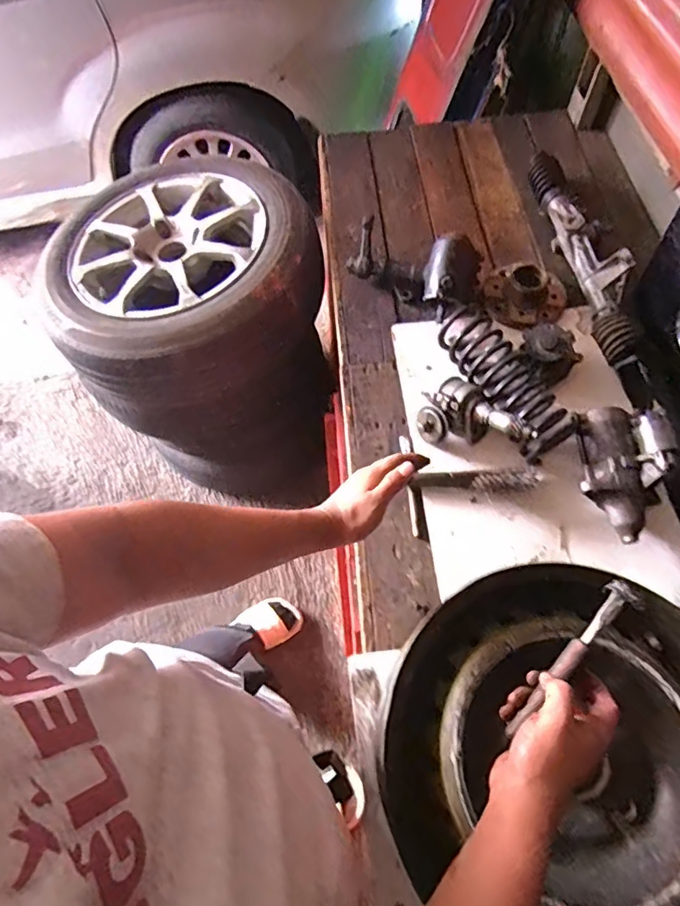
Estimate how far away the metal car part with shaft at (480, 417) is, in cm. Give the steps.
Opposite edges: (417, 428), (530, 429)
Physical size parallel to the image plane ≈ 17.3 cm
Size in the image = √((530 - 417)² + (429 - 428)²) = 113 px
Focal length ≈ 530 px
Distance from the camera = focal length × physical size / size in the image = 530 × 17.3 / 113 = 81.1 cm
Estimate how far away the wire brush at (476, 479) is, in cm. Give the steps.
Opposite edges: (409, 483), (545, 478)
Physical size parallel to the image plane ≈ 20.2 cm
Size in the image = √((545 - 409)² + (483 - 478)²) = 136 px
Distance from the camera = focal length × physical size / size in the image = 530 × 20.2 / 136 = 78.7 cm
